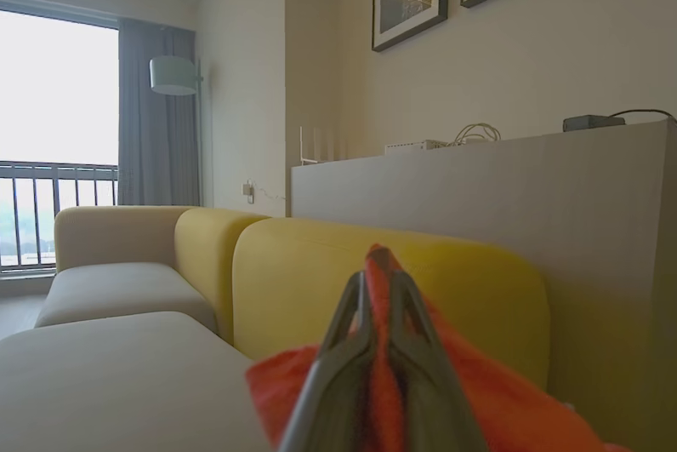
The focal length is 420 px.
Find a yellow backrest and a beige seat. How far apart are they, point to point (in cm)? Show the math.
Yellow backrest: at (297, 254), depth ~ 102.0 cm
Beige seat: at (104, 290), depth ~ 159.0 cm
Gap across the image ~ 87.7 cm
Depth gap = 159.0 - 102.0 = 57.0 cm
Straight-line distance = sqrt(gap across the image**2 + depth gap**2) = sqrt(87.7**2 + 57.0**2) = 104.6 cm
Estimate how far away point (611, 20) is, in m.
0.900
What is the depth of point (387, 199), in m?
1.184
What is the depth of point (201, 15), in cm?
273.5
